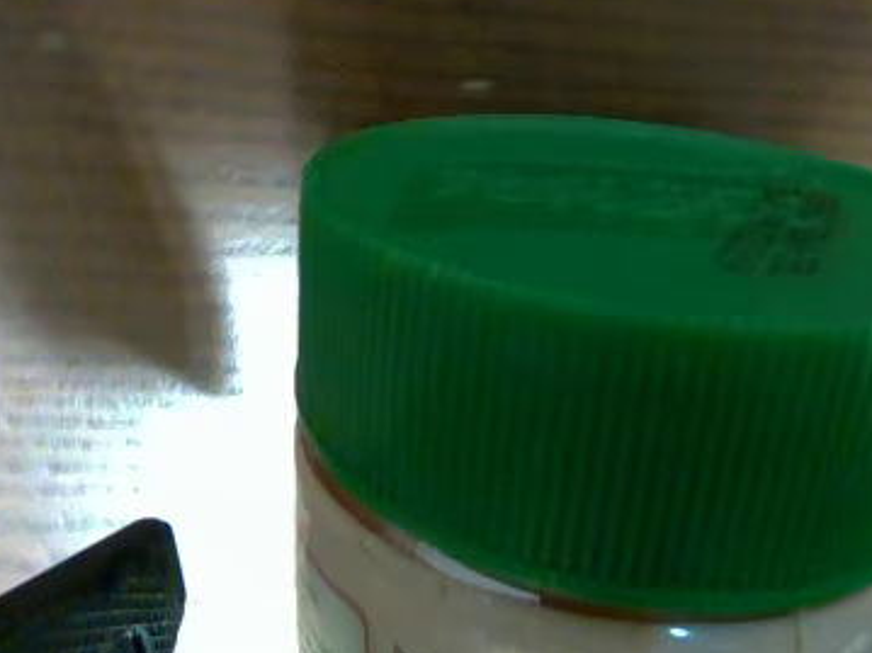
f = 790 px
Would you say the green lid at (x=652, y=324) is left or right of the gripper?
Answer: Pretty sure it's right.
